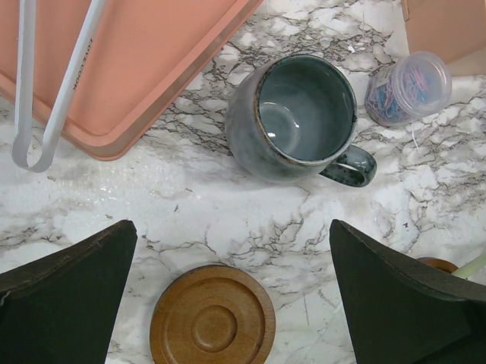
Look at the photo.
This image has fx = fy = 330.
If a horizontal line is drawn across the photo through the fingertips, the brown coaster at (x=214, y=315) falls below it.
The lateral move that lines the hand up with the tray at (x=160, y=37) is 2.5 inches to the left.
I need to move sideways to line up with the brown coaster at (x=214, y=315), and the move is 0.9 inches to the left.
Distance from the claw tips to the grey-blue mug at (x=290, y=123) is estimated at 7.3 inches.
